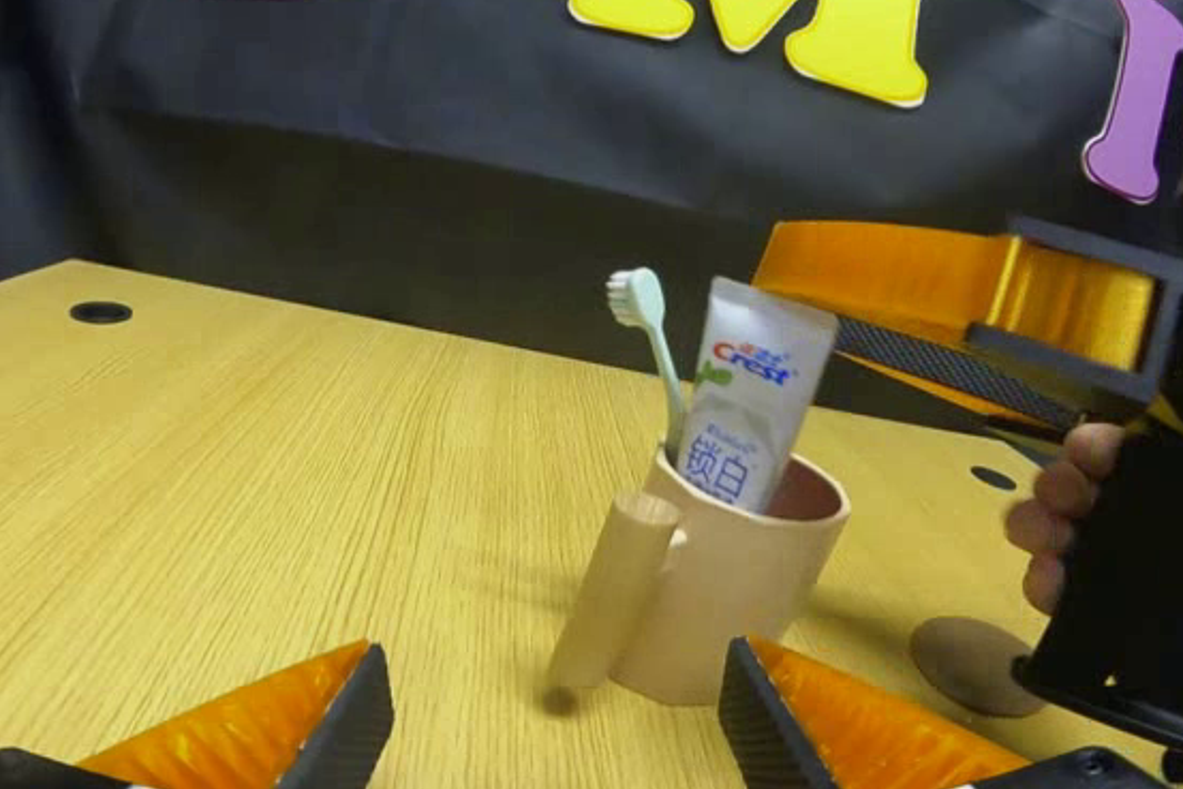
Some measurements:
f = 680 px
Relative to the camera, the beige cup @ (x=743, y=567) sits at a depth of 0.195 metres.
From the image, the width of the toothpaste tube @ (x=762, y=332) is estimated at 0.032 metres.
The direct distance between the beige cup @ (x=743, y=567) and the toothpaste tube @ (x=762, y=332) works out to 0.081 metres.
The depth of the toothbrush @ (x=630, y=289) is 0.190 metres.
